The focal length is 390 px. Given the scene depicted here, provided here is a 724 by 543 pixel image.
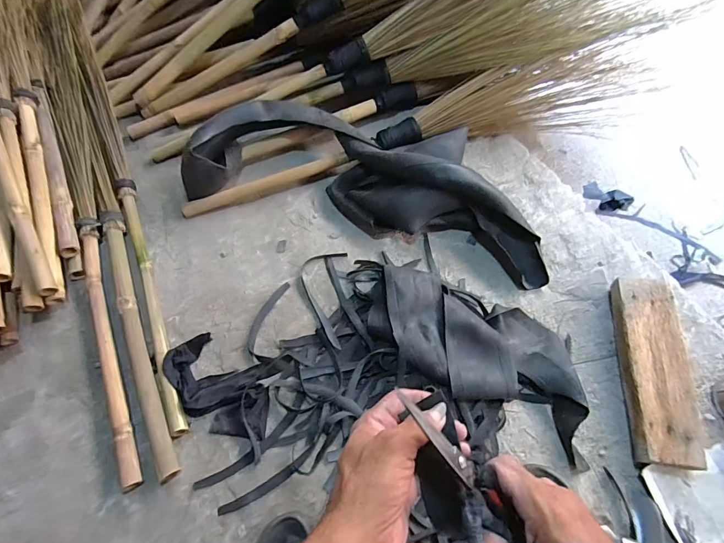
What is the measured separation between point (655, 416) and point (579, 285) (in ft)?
0.874

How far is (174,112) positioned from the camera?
40.33 inches

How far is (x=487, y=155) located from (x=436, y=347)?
0.549 meters

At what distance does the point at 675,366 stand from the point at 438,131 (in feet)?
2.169

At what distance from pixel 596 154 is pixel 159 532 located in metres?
1.580

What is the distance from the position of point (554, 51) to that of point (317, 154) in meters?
0.614

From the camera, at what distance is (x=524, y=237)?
2.599 ft

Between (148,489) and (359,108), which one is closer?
(148,489)

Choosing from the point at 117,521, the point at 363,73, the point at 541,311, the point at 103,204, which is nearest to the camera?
the point at 117,521

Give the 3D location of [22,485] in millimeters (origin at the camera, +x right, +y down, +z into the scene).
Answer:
(-560, 354, 648)

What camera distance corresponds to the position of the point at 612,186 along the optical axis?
1314 millimetres

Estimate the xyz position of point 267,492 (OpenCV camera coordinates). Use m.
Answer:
(-0.150, 0.350, 0.624)

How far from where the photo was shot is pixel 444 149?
2.991 ft

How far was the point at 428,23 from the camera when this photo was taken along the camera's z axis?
92.8 centimetres

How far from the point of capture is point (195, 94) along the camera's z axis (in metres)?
1.050

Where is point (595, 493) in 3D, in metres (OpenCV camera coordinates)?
(0.373, 0.355, 0.633)

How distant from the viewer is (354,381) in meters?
0.686

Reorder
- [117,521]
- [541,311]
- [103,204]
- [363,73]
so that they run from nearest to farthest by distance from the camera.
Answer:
[117,521] → [541,311] → [103,204] → [363,73]

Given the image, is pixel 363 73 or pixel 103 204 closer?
pixel 103 204

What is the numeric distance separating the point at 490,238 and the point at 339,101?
1.706 feet

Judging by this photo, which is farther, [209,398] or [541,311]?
[541,311]

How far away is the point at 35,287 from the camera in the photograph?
2.398 ft

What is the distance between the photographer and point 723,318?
1.060 m
